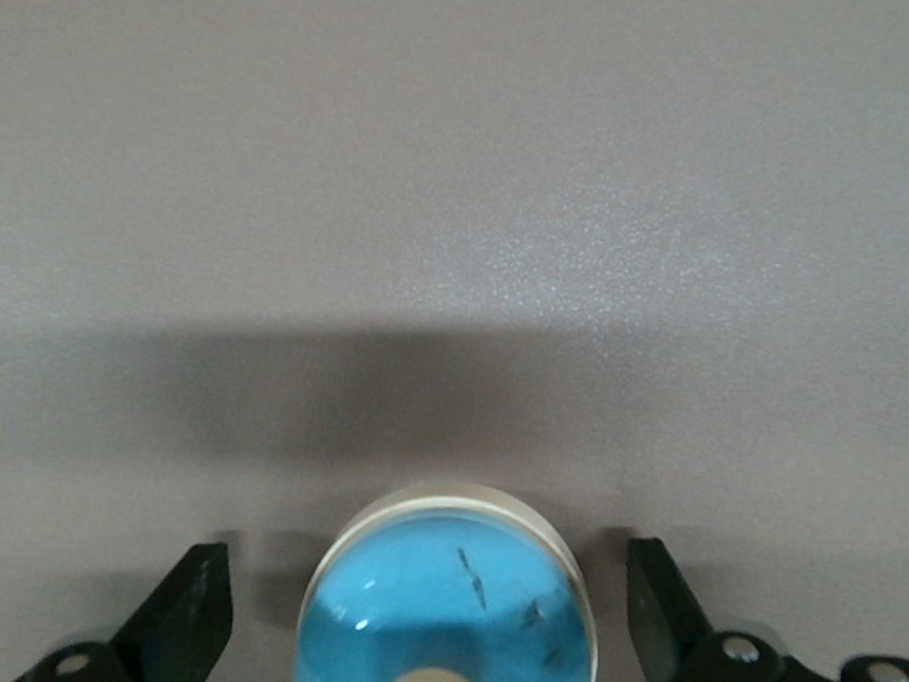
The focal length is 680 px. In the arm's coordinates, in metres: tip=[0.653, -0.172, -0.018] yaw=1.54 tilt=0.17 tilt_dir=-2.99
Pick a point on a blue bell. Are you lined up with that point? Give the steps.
Blue bell: pixel (444, 628)
Going straight down, the gripper lands at: (428, 553)
Gap right in the picture ≈ 0.007 m
Gap up in the picture ≈ 0.001 m
Picture right, in the arm's axes = (cos(yaw), sin(yaw)) = (cos(1.54), sin(1.54)) = (0.031, 1.000)
Picture up, in the arm's axes = (-sin(yaw), cos(yaw)) = (-1.000, 0.031)
Move = gap right × picture right + gap up × picture up = 0.007 × (0.031, 1.000) + 0.001 × (-1.000, 0.031) = (-0.001, 0.007) m
New position = tip + move = (0.653, -0.172) + (-0.001, 0.007) = (0.652, -0.165) m
Length of the move = √((-0.001)² + 0.007²) = 0.007 m
Lined up (within 0.02 m)? 0.007 < 0.02, so yes
